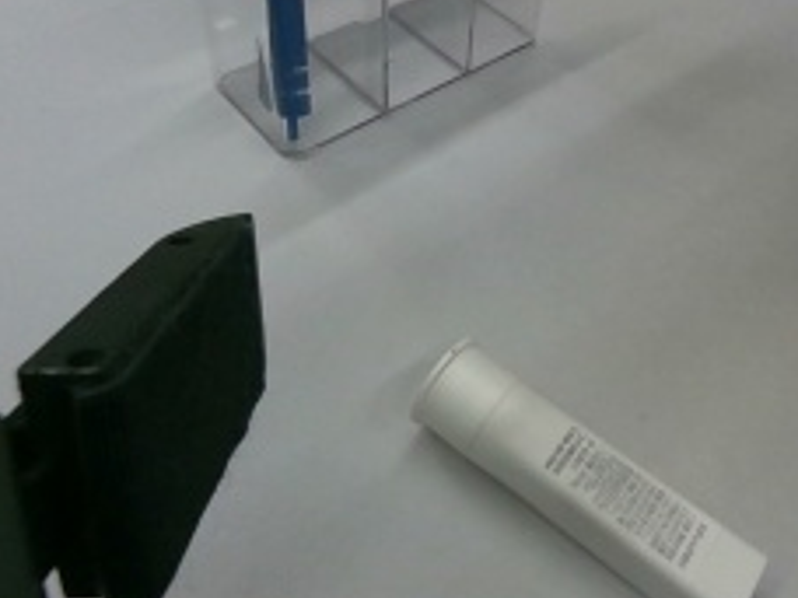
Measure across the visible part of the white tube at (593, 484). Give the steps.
True span ≈ 2.2 cm
Edge pixels: (561, 530), (616, 453)
Span in pixels = √((616 − 561)² + (530 − 453)²) = 95 px
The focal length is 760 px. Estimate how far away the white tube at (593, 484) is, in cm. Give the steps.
Distance from the camera = focal length × true span ÷ span in pixels = 760 × 2.2 ÷ 95 = 17.6 cm
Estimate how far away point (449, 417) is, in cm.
18.9
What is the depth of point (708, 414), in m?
0.215
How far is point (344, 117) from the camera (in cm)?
27.7
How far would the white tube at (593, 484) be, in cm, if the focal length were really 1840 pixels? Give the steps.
Distance from the camera = focal length × true span ÷ span in pixels = 1840 × 2.2 ÷ 95 = 42.6 cm
